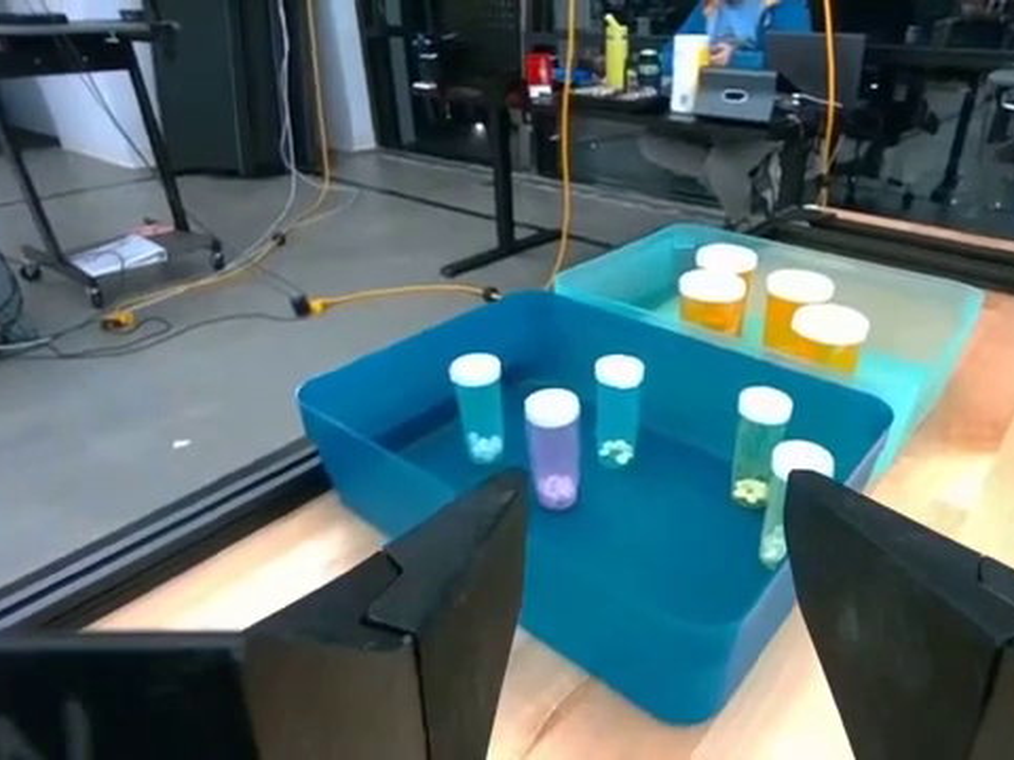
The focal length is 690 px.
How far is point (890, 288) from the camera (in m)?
0.513
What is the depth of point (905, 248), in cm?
72.1
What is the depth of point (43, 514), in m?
1.693
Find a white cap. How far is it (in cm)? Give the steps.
Position in the image: (765, 404)
Endpoints: (740, 406), (793, 406)
Size in pixels = 793 - 740 = 53 px
Physical size ≈ 2.7 cm
Depth = focal length * physical size / size in pixels = 690 * 2.7 / 53 = 35.2 cm
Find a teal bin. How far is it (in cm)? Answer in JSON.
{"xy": [919, 307], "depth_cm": 50.4}
